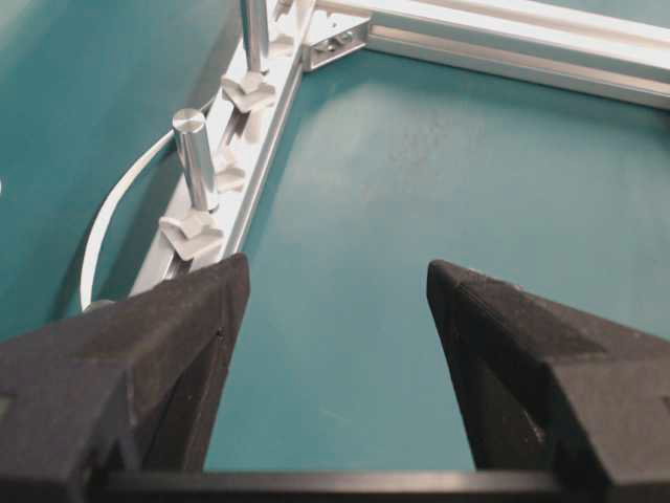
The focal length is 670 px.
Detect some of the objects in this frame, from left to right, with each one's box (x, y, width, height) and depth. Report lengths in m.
white cable: [80, 131, 94, 180]; 0.302 m
metal corner bracket: [131, 0, 539, 294]; 0.342 m
aluminum profile rail: [131, 0, 184, 294]; 0.302 m
white plastic clip: [159, 209, 65, 52]; 0.270 m
metal cylindrical peg: [173, 109, 46, 103]; 0.237 m
white plastic clip: [215, 147, 31, 47]; 0.288 m
white plastic clip: [221, 71, 55, 42]; 0.311 m
metal cylindrical peg: [240, 0, 29, 73]; 0.300 m
white plastic clip: [269, 16, 26, 43]; 0.329 m
aluminum profile rail: [319, 0, 351, 109]; 0.346 m

